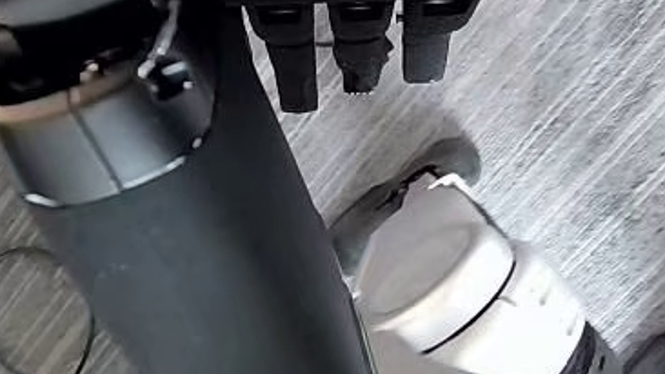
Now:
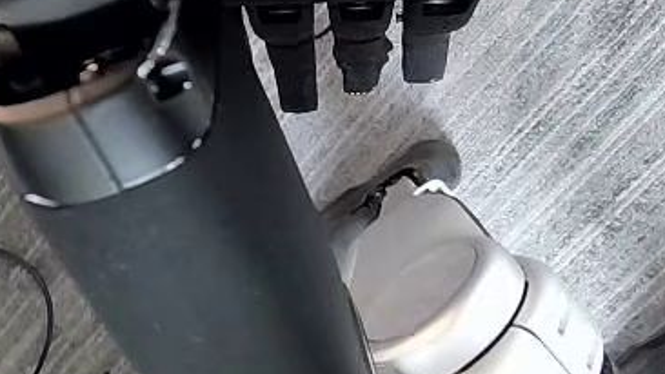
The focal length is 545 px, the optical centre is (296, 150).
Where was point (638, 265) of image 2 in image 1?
[658, 256]
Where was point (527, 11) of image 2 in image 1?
[541, 13]
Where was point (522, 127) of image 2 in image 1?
[539, 125]
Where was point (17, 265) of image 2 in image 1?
[60, 266]
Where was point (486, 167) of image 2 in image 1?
[505, 164]
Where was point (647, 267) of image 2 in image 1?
out of view
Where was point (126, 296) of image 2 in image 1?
on the gripper
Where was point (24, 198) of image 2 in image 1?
on the gripper
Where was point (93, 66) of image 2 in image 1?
on the gripper
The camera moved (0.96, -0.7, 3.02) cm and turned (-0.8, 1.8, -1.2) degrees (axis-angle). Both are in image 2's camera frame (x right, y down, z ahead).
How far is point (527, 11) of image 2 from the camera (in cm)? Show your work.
Match in image 1: (541, 13)
Lens distortion: small
Corrected for the turn = (541, 13) rotated by (0.8, -1.8, 1.2) degrees = (524, 12)
Shift in x = 524 − 527 = -3 px, too small to triangulate
Estimated depth ≈ 52.1 cm
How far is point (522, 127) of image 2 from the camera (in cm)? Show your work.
Match in image 1: (539, 125)
Lens distortion: small
Corrected for the turn = (539, 125) rotated by (0.8, -1.8, 1.2) degrees = (519, 123)
Shift in y = 123 − 127 = -4 px, too small to triangulate
Estimated depth ≈ 53.3 cm
